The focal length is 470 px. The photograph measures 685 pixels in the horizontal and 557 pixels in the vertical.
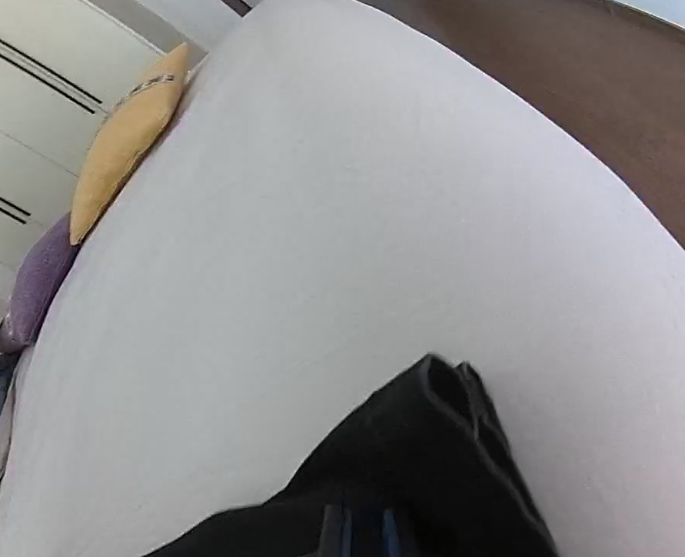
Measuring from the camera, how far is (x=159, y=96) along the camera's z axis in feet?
2.43

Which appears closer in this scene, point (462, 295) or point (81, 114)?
point (462, 295)

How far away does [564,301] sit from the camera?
0.417 feet

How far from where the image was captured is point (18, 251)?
197.8cm

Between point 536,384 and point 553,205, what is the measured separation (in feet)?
0.21

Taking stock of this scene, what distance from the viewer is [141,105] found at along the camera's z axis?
0.73 meters

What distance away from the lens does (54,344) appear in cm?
69.5

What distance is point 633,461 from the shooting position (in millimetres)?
92

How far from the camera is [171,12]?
1.84 meters

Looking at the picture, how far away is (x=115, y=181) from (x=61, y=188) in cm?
137.9

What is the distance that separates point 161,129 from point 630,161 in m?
0.86

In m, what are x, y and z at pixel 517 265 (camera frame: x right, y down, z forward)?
(0.056, -0.006, 0.145)

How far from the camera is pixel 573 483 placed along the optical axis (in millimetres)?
99

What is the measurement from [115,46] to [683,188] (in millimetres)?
1899

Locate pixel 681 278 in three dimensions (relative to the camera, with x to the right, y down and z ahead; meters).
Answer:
(0.093, -0.006, 0.107)

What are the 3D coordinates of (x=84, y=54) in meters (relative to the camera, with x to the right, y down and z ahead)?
(-1.018, -0.974, 1.547)

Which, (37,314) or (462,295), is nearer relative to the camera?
(462,295)

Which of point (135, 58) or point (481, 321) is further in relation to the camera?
point (135, 58)

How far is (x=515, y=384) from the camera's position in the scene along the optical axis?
12.4cm

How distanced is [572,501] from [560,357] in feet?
0.13

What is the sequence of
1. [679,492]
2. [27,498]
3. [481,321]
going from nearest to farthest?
[679,492]
[481,321]
[27,498]

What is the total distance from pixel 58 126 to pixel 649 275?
215.2cm

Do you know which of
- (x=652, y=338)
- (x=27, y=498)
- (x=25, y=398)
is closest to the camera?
(x=652, y=338)
